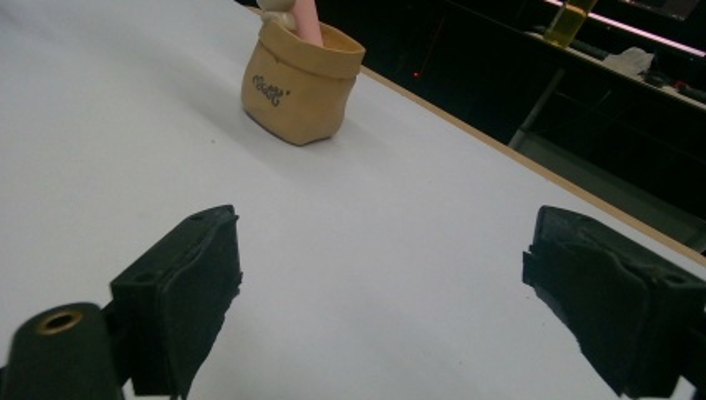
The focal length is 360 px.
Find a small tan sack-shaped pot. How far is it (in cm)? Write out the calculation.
Location: (302, 85)
Edges: (247, 65), (347, 96)
Apparent size = √((347 - 247)² + (96 - 65)²) = 105 px
Physical size ≈ 7.9 cm
Distance = focal length · physical size / apparent size = 360 · 7.9 / 105 = 27.1 cm
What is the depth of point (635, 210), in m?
1.450
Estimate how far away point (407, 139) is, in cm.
36.0
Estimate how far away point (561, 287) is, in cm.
8.2
